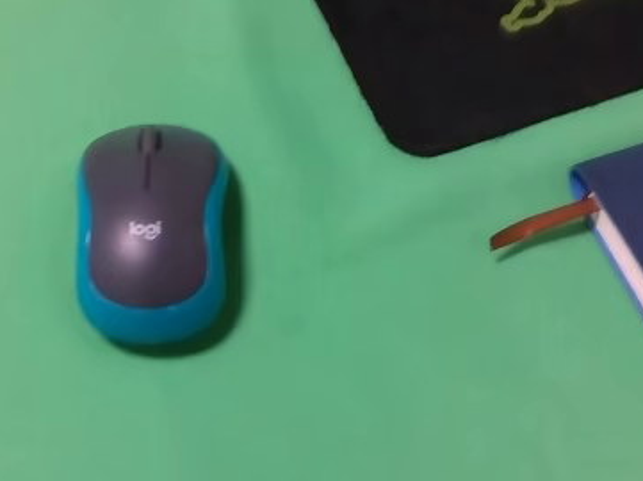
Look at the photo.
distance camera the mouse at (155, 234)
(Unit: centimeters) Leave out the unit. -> 38.3
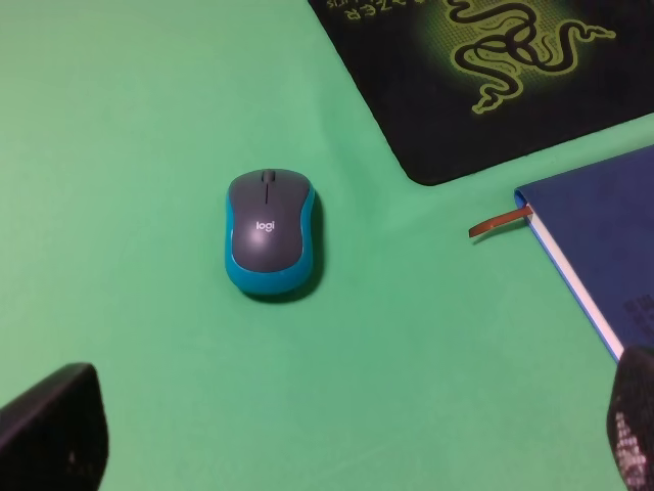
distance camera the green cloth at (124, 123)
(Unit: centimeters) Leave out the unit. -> 47.5
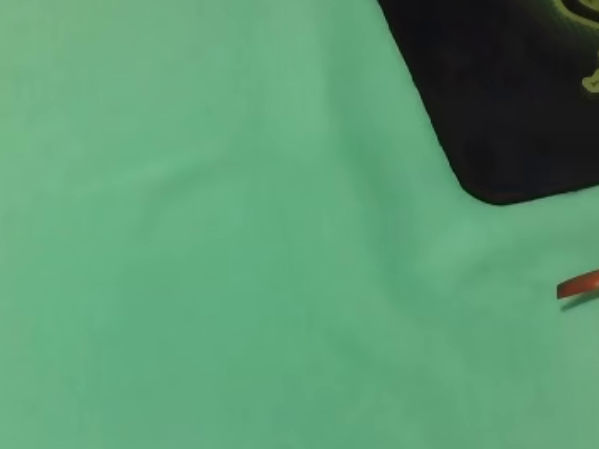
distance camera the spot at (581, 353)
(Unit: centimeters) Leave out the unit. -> 40.2
